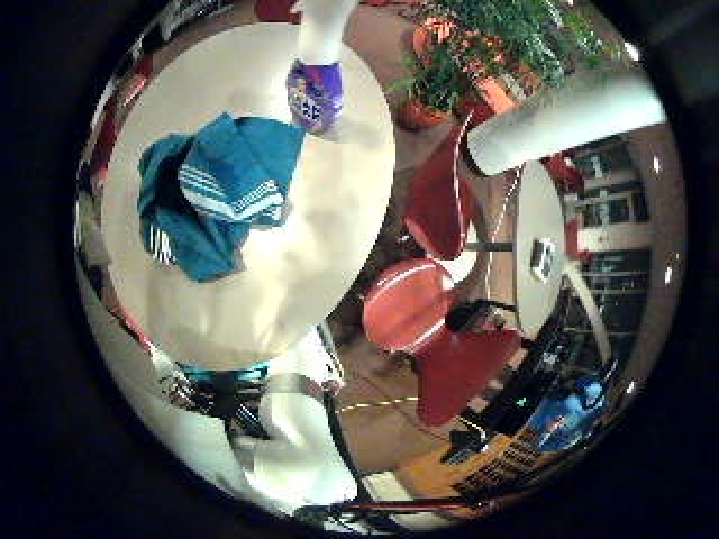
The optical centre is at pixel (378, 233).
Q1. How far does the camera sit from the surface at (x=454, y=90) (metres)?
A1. around 0.850 m

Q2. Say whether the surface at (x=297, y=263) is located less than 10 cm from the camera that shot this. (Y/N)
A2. N

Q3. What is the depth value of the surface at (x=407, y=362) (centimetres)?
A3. around 108.9 cm

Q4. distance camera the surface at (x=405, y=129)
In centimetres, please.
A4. around 132.5 cm

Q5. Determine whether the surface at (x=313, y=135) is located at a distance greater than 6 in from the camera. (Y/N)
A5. Y

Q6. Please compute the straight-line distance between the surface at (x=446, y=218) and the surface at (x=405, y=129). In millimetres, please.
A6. around 1207 mm

